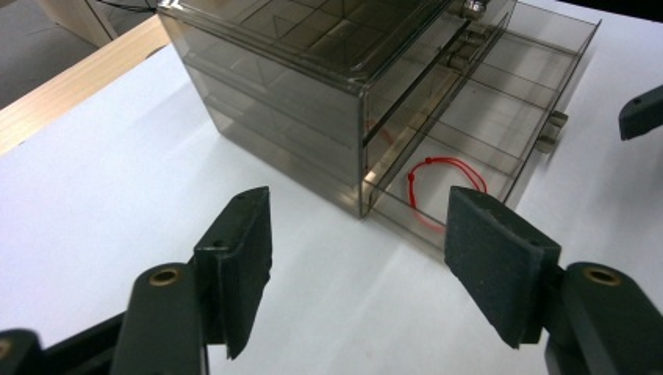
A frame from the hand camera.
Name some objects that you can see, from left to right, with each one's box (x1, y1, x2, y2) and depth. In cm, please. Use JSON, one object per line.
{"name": "clear plastic drawer box", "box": [159, 0, 597, 247], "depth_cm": 13.6}
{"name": "red string bracelet", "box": [407, 156, 488, 233], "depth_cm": 22.6}

